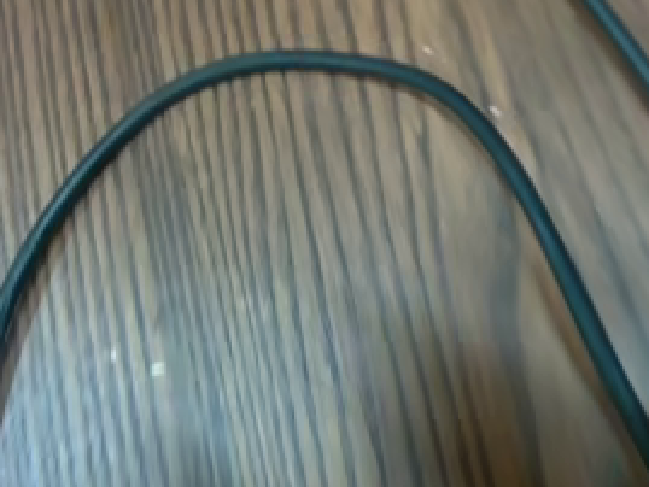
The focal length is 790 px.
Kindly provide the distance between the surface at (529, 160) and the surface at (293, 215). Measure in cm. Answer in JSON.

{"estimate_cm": 5.0}

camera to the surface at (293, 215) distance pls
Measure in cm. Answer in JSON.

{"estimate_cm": 16.5}

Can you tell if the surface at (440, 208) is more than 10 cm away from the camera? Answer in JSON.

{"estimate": true}

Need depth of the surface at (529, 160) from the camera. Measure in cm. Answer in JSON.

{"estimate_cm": 15.8}

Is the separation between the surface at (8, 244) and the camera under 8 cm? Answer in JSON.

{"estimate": false}

